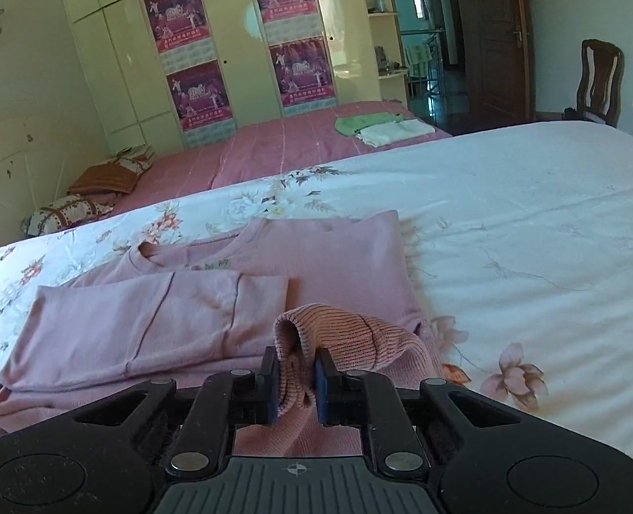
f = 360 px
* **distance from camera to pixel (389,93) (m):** 2.61
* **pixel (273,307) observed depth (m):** 0.32
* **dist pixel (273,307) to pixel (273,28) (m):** 2.37
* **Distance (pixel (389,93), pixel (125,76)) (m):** 1.97
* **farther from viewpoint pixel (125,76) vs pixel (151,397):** pixel (125,76)
